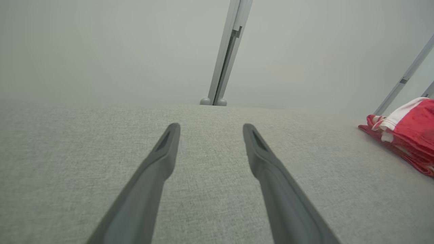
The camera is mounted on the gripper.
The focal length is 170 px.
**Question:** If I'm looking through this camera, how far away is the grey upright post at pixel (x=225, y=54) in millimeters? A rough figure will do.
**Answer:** 565 millimeters

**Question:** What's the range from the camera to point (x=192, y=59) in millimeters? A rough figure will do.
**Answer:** 539 millimeters

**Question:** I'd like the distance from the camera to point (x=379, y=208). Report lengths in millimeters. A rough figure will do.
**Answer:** 183 millimeters

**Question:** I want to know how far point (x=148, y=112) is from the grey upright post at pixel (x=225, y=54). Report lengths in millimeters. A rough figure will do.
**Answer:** 394 millimeters

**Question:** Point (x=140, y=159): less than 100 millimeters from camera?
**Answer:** No

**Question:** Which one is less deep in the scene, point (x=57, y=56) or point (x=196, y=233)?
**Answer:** Point (x=196, y=233)

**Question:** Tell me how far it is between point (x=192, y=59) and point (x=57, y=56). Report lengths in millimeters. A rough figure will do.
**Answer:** 370 millimeters

